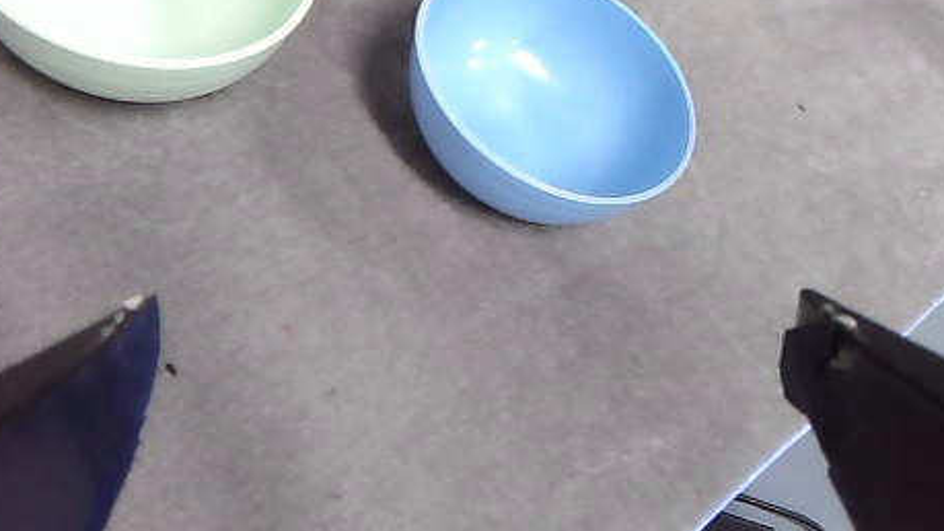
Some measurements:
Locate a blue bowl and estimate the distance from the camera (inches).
(554, 85), 18.6 inches
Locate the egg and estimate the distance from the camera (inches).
I can't spot any egg.
